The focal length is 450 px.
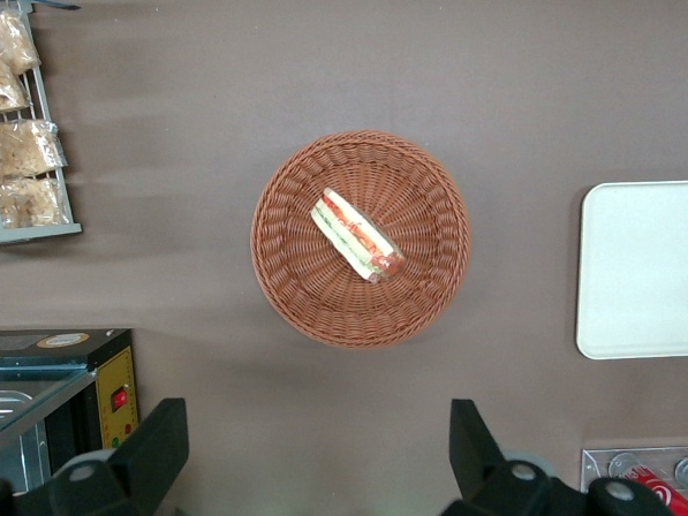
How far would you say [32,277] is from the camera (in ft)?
2.080

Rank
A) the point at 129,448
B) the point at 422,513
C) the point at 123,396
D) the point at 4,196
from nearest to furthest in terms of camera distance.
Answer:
1. the point at 129,448
2. the point at 4,196
3. the point at 123,396
4. the point at 422,513

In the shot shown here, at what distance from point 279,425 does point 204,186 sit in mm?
363

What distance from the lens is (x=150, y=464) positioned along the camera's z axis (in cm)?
11.7

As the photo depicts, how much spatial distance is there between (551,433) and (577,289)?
226 millimetres

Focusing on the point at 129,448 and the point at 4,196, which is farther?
the point at 4,196

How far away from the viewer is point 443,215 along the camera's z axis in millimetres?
577

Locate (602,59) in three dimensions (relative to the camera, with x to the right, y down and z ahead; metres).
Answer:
(0.342, -0.264, 0.583)

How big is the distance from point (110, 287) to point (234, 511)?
38.7cm

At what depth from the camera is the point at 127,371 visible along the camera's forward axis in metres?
0.628

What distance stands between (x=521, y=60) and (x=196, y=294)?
54.5cm

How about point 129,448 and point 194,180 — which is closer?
point 129,448

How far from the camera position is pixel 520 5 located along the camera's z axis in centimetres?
57.5

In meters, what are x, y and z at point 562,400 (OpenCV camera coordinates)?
(0.328, 0.213, 0.656)

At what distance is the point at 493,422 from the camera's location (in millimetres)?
689

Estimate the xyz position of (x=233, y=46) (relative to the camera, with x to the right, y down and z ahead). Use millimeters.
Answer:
(-144, -276, 587)

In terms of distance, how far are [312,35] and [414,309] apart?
0.384m

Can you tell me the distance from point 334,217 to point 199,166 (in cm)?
20.3

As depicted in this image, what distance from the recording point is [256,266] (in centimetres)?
56.3

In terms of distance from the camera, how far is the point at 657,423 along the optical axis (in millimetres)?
660

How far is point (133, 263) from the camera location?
2.073ft

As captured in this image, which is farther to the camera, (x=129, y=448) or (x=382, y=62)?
(x=382, y=62)

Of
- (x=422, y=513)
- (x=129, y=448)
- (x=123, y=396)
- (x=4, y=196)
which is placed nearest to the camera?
(x=129, y=448)
